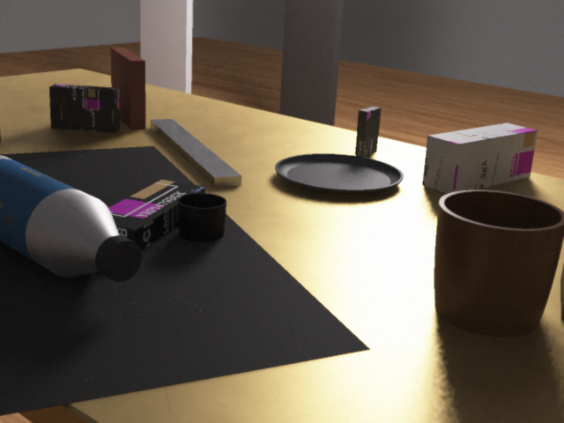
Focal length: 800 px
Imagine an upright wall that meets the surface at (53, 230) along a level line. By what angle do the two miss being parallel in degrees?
25°
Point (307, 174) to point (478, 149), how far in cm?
18.6 centimetres
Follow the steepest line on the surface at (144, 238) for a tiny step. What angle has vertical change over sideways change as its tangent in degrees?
90°
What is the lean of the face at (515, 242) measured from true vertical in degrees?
0°
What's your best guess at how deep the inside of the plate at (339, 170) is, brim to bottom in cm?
0.8 centimetres
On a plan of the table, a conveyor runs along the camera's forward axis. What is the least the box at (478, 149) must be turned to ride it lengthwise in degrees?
50°
